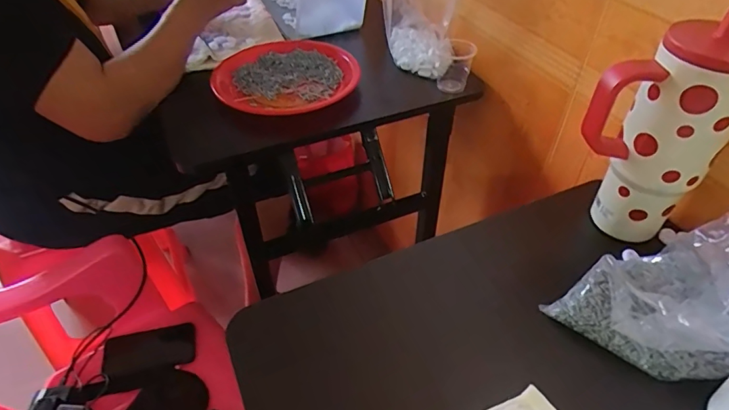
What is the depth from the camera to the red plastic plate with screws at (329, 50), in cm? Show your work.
Edge pixels: (210, 82), (361, 73)
True size across the view ~ 25.3 cm
Size in pixels = sqrt((361 - 210)**2 + (82 - 73)**2) = 151 px
Focal length ~ 460 px
Distance from the camera = focal length * true size / size in pixels = 460 * 25.3 / 151 = 77.1 cm
